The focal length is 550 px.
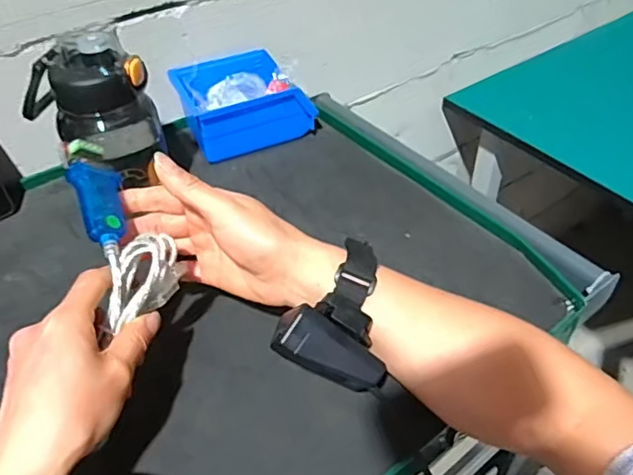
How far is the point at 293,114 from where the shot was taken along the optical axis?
61.1 cm

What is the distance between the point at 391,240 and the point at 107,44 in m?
0.302

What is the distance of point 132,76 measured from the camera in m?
0.473

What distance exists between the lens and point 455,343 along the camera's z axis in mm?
362

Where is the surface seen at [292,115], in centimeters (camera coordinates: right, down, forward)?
(-2.7, -13.4, 61.2)

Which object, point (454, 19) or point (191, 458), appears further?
point (454, 19)

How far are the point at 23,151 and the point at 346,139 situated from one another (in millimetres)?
343

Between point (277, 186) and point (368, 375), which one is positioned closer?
point (368, 375)

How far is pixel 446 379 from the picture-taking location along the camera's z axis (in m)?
0.361

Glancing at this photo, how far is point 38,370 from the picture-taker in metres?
0.309

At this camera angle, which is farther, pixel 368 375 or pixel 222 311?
pixel 222 311

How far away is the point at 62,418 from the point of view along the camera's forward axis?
295 mm

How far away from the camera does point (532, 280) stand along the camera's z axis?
1.562ft

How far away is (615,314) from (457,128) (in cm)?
98.3

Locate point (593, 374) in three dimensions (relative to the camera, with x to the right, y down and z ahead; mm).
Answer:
(181, 89, 355)

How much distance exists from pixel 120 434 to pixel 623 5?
4.409 ft

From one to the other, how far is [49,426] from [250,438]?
139mm

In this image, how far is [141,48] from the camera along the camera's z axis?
653 mm

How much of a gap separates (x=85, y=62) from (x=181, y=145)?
18.3cm

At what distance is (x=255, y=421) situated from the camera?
1.302 ft

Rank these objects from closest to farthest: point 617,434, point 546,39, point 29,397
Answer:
point 29,397
point 617,434
point 546,39

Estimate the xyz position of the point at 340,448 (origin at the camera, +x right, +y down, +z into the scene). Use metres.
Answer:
(0.017, 0.145, 0.379)

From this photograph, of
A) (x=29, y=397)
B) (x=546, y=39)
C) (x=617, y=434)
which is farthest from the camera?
(x=546, y=39)
